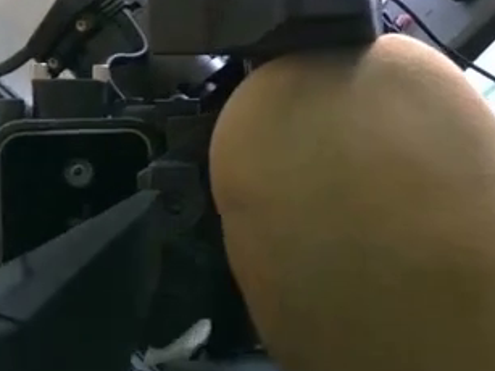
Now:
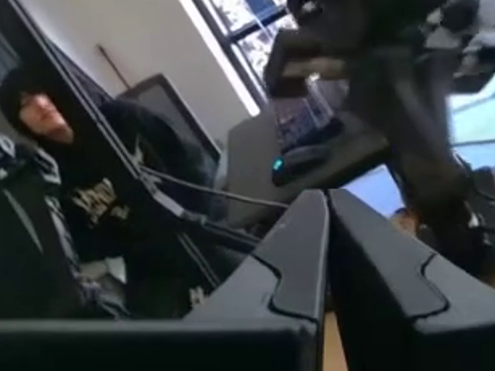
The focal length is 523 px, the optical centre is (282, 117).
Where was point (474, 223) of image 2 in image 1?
out of view
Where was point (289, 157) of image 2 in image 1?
hidden
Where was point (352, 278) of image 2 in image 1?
on the gripper
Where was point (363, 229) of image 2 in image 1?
on the gripper
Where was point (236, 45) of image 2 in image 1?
hidden
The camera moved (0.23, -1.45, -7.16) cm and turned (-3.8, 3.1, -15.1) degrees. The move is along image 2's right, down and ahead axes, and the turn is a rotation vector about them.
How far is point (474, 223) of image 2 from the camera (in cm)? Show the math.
In image 1: out of view, so can't triangulate
Estimated depth ≈ 65.0 cm
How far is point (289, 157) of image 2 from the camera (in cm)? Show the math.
In image 1: hidden, so can't triangulate
Estimated depth ≈ 104.5 cm
